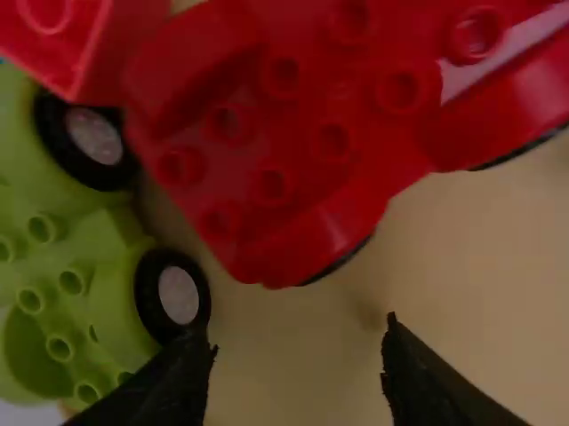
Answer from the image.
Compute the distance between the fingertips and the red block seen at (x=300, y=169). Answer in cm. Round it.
5 centimeters
